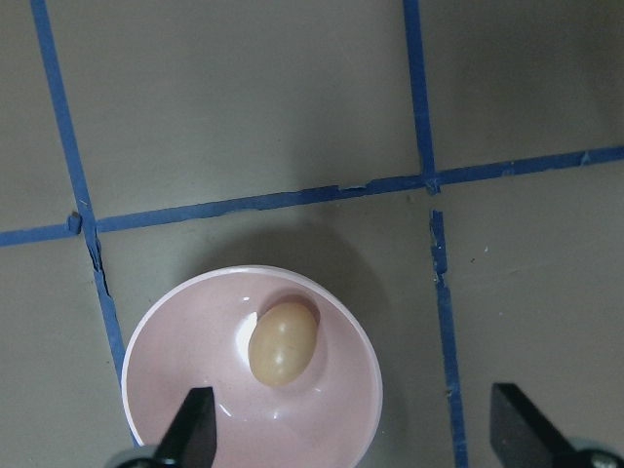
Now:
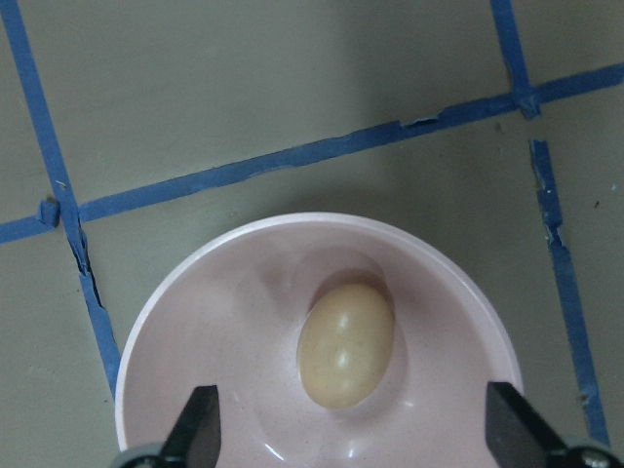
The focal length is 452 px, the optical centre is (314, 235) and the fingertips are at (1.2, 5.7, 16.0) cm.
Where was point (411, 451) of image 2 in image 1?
[319, 418]
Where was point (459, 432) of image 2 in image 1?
[349, 409]
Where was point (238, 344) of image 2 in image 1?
[207, 334]
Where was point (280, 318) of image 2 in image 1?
[239, 317]
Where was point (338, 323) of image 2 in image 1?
[277, 331]
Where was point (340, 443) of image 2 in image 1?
[274, 407]
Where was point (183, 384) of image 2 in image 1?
[167, 360]
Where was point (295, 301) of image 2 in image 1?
[251, 307]
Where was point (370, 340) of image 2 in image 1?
[298, 346]
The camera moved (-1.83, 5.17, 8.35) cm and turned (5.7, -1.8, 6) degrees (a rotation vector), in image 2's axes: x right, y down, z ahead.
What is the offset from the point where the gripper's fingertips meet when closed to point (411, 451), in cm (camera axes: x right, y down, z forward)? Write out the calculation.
In image 1: (319, 418)
Lens distortion: small
Without the rotation = (319, 418) rotated by (-5.7, 1.8, -6) degrees = (356, 471)
Shift in x = 356 - 411 = -55 px
Pixels from centre = 356 - 314 = 42 px
Depth = (focal length · move right - pixels from centre · move ahead) / shift = (452 · (-1.83) - 42 · 8.35) / (-55) = (-827.16 - 350.7) / (-55) = -1177.86 / (-55) = 21.4 cm
Right of the camera = (x - centre x) · depth / focal length = (411 - 314) · 21.4 / 452 = 4.6 cm
Down from the camera = (y - centre y) · depth / focal length = (451 - 235) · 21.4 / 452 = 10.2 cm
Offset = (right, down, depth) - fingertips = (4.6, 10.2, 21.4) - (1.2, 5.7, 16.0) = (3.4, 4.5, 5.4) cm
Between the fingers? no
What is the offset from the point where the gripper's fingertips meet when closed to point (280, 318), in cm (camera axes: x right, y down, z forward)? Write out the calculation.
In image 1: (239, 317)
Lens distortion: small
Without the rotation = (239, 317) rotated by (-5.7, 1.8, -6) degrees = (263, 371)
Shift in y = 371 - 318 = 53 px
Pixels from centre = 371 - 235 = 136 px
Depth = (focal length · move down - pixels from centre · move ahead) / shift = (452 · 5.17 - 136 · 8.35) / 53 = (2336.84 - 1135.6) / 53 = 1201.24 / 53 = 22.7 cm
Right of the camera = (x - centre x) · depth / focal length = (280 - 314) · 22.7 / 452 = -1.7 cm
Down from the camera = (y - centre y) · depth / focal length = (318 - 235) · 22.7 / 452 = 4.2 cm
Offset = (right, down, depth) - fingertips = (-1.7, 4.2, 22.7) - (1.2, 5.7, 16.0) = (-2.9, -1.5, 6.7) cm
Between the fingers? no
